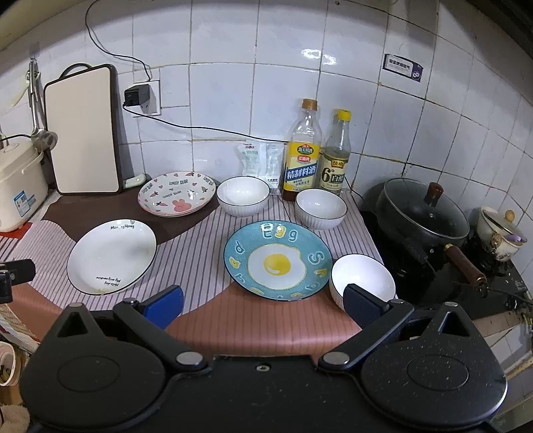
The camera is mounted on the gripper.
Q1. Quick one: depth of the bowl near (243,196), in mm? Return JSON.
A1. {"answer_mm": 590}

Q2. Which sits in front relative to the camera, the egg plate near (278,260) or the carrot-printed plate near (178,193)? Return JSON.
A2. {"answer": "egg plate"}

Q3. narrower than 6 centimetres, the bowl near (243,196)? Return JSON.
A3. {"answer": false}

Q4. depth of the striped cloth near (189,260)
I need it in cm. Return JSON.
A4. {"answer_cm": 45.9}

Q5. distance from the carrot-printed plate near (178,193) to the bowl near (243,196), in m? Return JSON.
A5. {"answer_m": 0.175}

